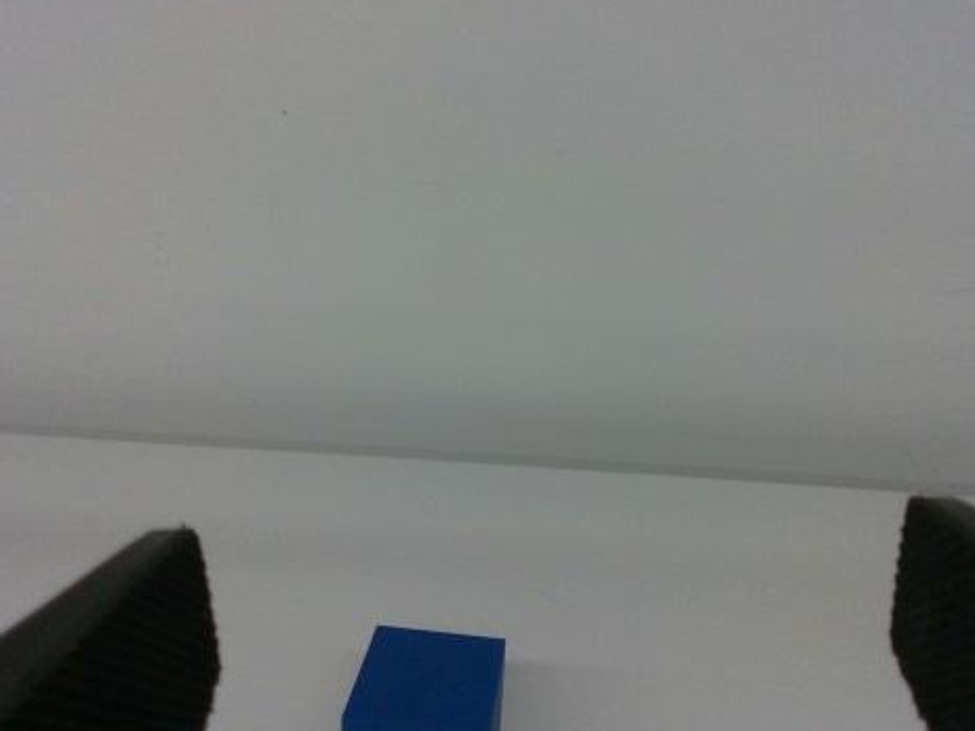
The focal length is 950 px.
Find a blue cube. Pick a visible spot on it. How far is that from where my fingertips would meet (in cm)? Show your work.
Where the fingertips would meet: pixel (567, 613), depth ≈ 11.9 cm
Blue cube: pixel (430, 675), depth ≈ 37.4 cm
Ahead = object depth − fingertip depth = 37.4 − 11.9 = 25.5 cm
Right of the fingertips ≈ -3.8 cm
Down from the fingertips ≈ 9.3 cm
Distance = √(ahead² + right² + down²) = √(25.5² + (-3.8)² + 9.3²) = 27.4 cm
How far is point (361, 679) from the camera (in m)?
0.371
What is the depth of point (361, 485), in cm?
57.7
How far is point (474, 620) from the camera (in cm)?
46.0
